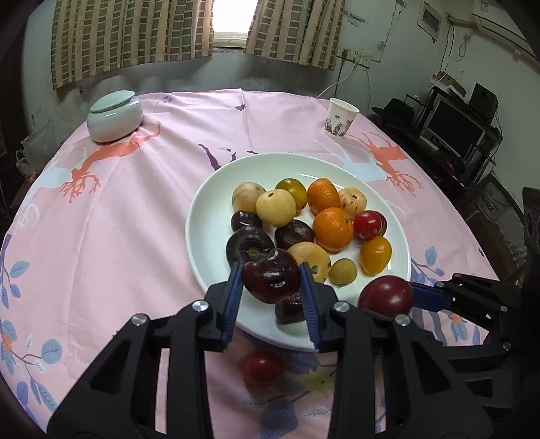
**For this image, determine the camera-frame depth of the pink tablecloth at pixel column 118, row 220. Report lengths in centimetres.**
around 20.7 cm

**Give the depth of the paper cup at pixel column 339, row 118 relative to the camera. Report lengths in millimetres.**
around 405 mm

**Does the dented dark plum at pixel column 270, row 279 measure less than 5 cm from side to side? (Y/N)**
Y

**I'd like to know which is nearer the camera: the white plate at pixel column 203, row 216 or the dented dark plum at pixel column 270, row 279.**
the dented dark plum

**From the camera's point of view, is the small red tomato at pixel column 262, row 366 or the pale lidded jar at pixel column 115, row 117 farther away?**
the pale lidded jar

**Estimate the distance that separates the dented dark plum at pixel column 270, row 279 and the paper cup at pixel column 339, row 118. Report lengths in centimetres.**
around 41.5 cm

